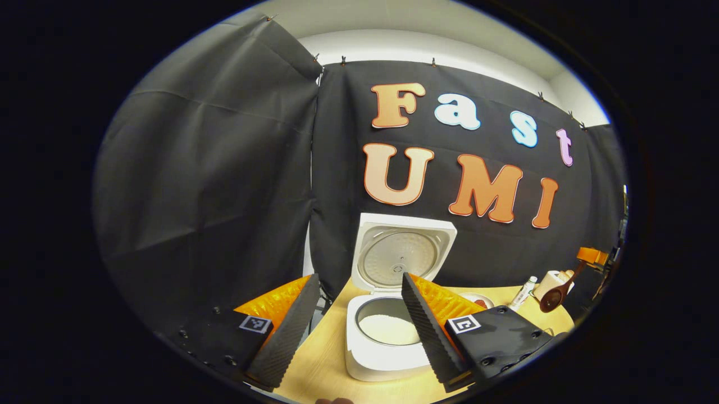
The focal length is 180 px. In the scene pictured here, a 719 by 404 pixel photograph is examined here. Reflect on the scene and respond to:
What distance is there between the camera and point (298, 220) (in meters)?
0.876

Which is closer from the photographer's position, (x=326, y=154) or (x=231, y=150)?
(x=231, y=150)

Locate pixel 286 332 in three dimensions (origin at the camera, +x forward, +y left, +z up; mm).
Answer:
(67, 40, -79)

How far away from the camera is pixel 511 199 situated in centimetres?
62.9

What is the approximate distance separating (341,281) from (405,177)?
0.826 m

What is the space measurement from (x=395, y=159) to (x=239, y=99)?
70.8cm

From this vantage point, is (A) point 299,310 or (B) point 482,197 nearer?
(A) point 299,310

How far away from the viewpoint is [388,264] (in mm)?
416

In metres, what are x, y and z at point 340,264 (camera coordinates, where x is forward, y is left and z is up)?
(1.038, 0.120, -0.420)

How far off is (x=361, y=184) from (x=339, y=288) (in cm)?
78.6

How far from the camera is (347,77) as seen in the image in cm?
82.7

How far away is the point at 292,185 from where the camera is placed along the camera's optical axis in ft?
2.642

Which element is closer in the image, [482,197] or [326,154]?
[482,197]

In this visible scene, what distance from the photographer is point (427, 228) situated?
36.2cm

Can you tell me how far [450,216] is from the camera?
0.747 metres

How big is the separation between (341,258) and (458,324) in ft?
3.401

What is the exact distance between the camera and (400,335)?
360 millimetres
